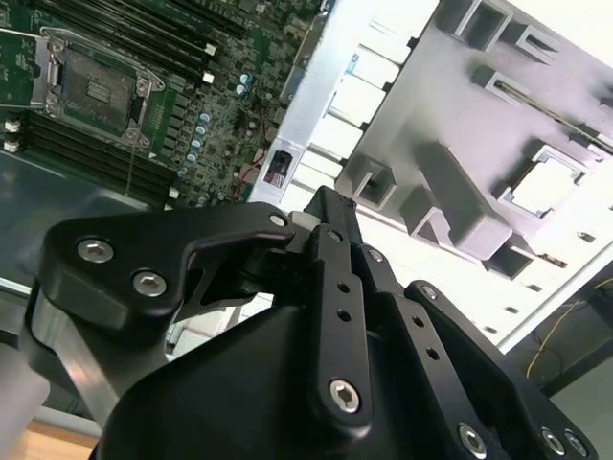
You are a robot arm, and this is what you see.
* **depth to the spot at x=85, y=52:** 307 mm
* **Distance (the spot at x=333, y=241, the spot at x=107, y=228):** 64 mm
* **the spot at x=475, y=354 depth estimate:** 99 mm
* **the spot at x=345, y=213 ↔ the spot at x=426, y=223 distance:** 262 mm
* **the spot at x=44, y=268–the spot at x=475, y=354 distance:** 101 mm
